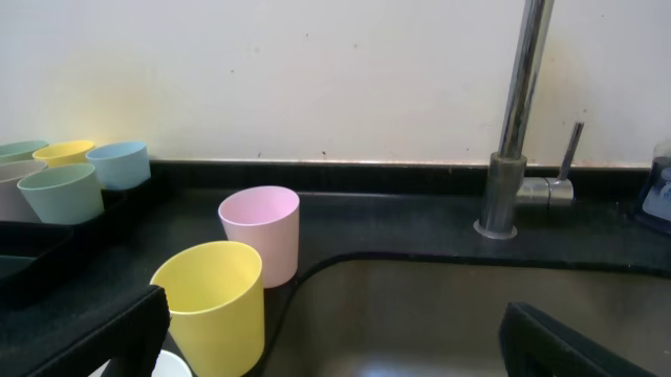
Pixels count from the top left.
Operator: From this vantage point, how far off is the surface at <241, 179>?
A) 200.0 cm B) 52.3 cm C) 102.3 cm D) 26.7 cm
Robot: B)
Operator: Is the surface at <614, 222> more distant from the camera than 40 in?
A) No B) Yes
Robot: A)
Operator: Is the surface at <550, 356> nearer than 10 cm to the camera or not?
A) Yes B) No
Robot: A)
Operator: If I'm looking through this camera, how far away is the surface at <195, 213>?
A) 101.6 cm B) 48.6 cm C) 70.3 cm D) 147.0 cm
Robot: B)
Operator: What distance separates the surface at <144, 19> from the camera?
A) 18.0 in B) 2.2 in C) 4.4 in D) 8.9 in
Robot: A)
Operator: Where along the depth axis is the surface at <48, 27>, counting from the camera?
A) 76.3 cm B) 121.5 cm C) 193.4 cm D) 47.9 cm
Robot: D)
